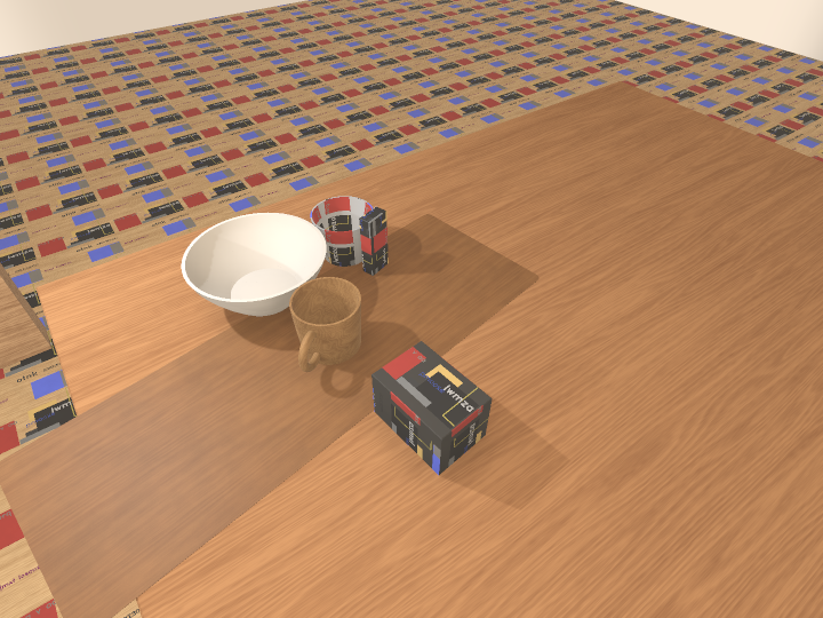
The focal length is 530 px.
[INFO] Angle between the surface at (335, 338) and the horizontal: 87 deg
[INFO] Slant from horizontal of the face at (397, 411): 90 deg
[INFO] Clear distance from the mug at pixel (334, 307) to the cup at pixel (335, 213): 9.3 cm
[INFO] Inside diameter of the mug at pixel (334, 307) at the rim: 7.6 cm
